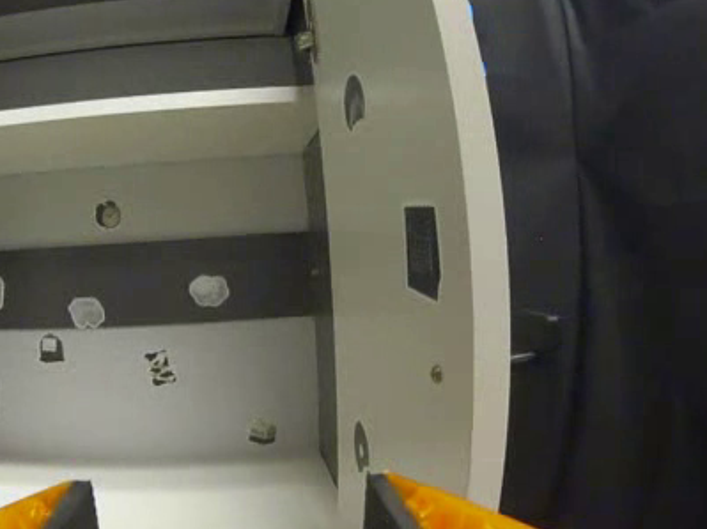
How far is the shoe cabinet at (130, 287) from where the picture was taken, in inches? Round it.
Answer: 28
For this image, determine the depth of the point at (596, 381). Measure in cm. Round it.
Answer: 109
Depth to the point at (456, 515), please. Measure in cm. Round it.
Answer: 12
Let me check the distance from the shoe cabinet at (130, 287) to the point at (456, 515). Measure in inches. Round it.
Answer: 26
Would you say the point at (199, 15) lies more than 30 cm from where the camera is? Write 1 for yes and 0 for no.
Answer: 1
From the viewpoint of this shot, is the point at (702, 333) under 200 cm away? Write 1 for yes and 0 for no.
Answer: 1
